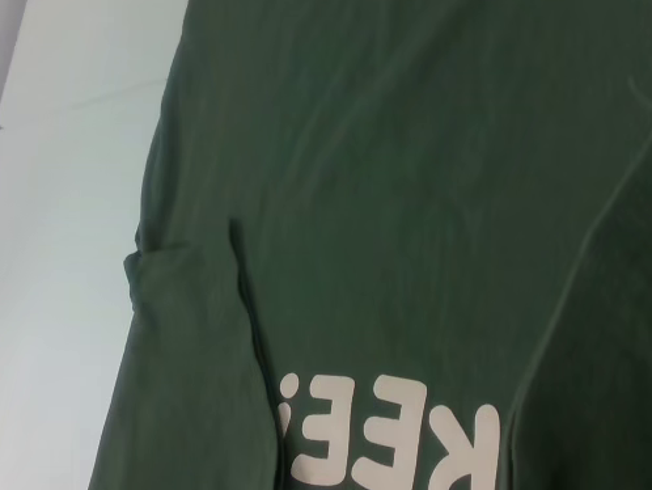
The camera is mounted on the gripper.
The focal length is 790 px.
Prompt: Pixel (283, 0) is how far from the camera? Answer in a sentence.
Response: That's 0.530 meters.

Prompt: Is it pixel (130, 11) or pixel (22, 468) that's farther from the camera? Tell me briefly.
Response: pixel (130, 11)

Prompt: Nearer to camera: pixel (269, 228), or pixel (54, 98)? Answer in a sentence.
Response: The nearer one is pixel (269, 228).

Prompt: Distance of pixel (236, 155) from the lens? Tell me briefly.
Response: About 0.513 meters from the camera.

